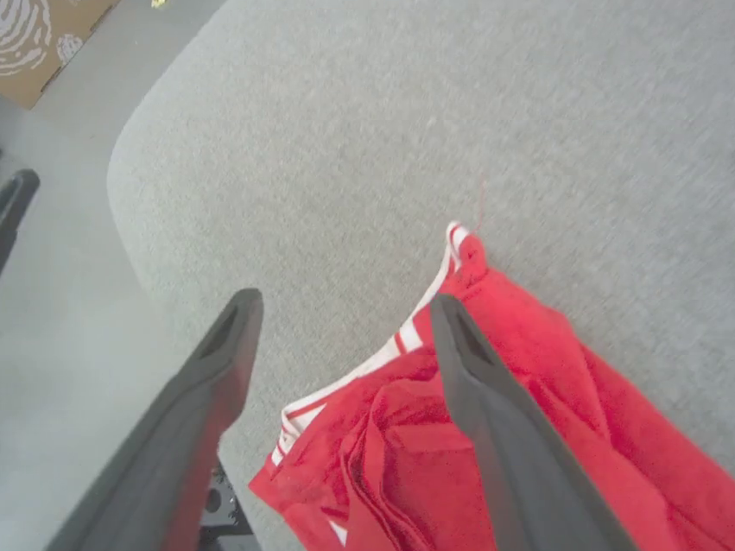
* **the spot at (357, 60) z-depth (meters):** 0.284
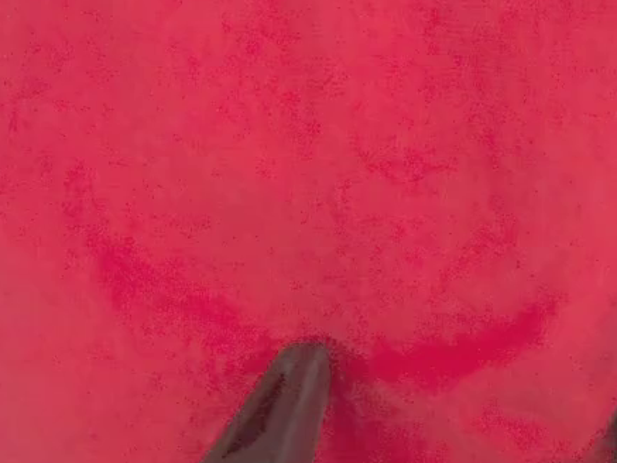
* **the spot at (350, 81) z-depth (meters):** 0.104
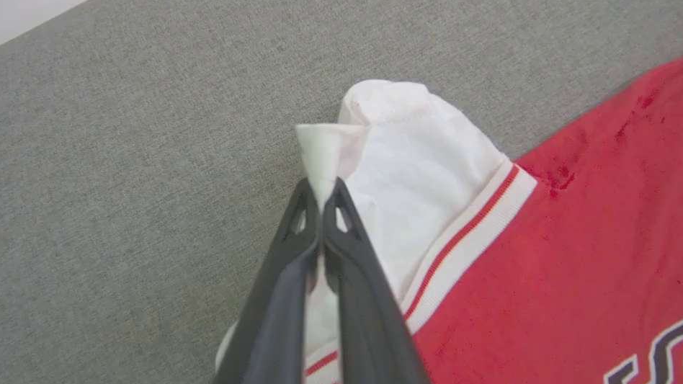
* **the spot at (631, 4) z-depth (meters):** 0.202
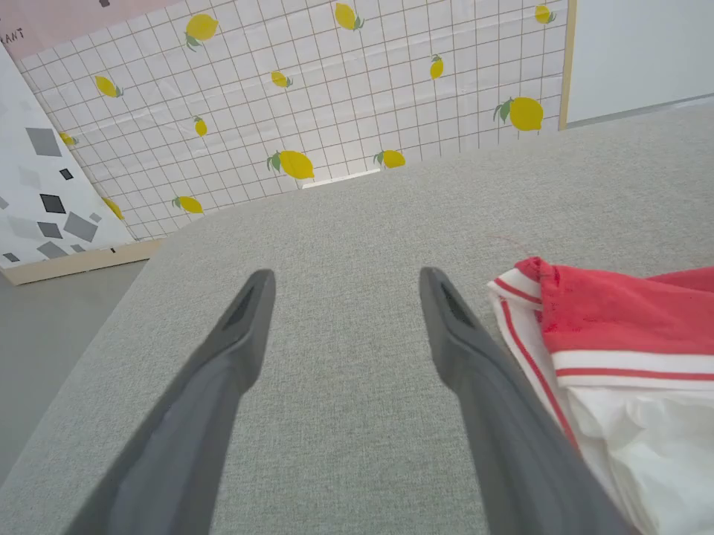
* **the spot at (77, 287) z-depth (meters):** 1.132
